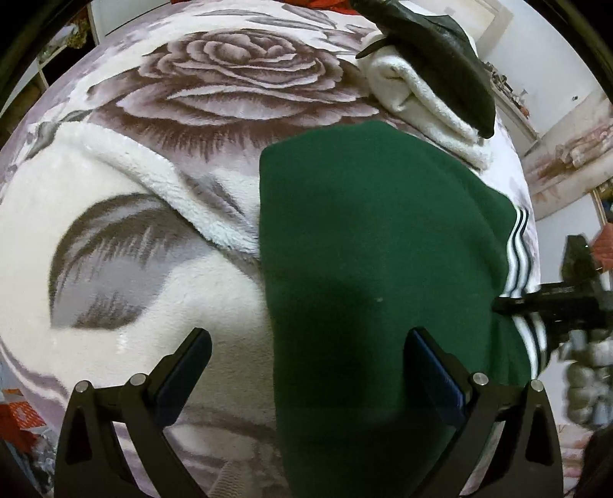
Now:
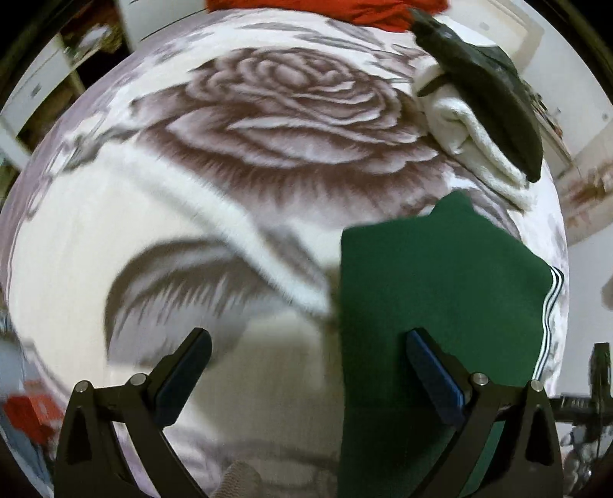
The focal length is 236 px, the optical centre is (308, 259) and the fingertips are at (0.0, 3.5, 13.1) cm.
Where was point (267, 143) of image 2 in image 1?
[201, 107]
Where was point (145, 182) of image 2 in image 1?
[88, 151]
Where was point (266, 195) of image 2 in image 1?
[195, 150]
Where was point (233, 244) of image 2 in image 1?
[160, 195]
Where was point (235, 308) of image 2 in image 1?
[159, 254]
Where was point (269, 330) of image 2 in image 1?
[190, 274]
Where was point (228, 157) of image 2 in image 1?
[164, 122]
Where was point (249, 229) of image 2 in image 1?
[175, 180]
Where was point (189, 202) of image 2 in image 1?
[123, 161]
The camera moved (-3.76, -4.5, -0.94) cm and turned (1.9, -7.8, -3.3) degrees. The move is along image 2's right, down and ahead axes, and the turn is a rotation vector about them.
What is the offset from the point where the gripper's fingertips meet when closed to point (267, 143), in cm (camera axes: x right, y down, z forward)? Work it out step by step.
Same point in image 1: (201, 107)
Lens distortion: too large to triangulate
Depth ≈ 24.2 cm
Right of the camera ≈ -4.6 cm
Down from the camera ≈ -13.1 cm
Offset = (right, down, depth) - fingertips = (-4.6, -13.1, 24.2) - (0.0, 3.5, 13.1) = (-4.6, -16.6, 11.1) cm
Between the fingers? no
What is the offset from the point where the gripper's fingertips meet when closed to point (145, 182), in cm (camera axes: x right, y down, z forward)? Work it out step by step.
Same point in image 1: (88, 151)
Lens distortion: too large to triangulate
Depth ≈ 20.2 cm
Right of the camera ≈ -17.8 cm
Down from the camera ≈ -8.4 cm
Offset = (right, down, depth) - fingertips = (-17.8, -8.4, 20.2) - (0.0, 3.5, 13.1) = (-17.8, -11.9, 7.1) cm
Between the fingers? no
